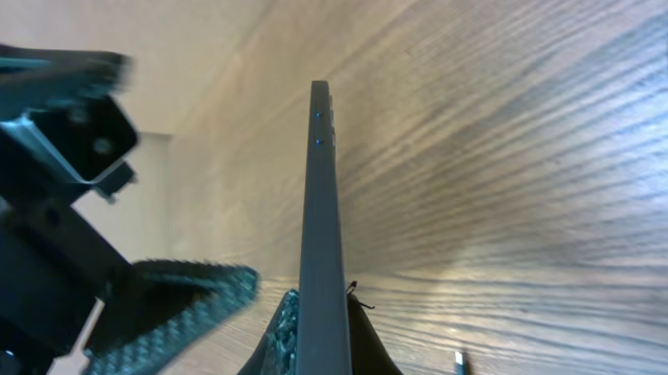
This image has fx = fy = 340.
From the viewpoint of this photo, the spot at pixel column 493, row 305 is 0.222 m away.
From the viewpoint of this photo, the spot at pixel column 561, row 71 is 0.195 m away.
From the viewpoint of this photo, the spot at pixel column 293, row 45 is 0.423 m away.
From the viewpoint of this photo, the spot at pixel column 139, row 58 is 0.562 m away.
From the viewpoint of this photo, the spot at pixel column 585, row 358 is 0.182 m away.
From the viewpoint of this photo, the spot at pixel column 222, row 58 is 0.589 m away.
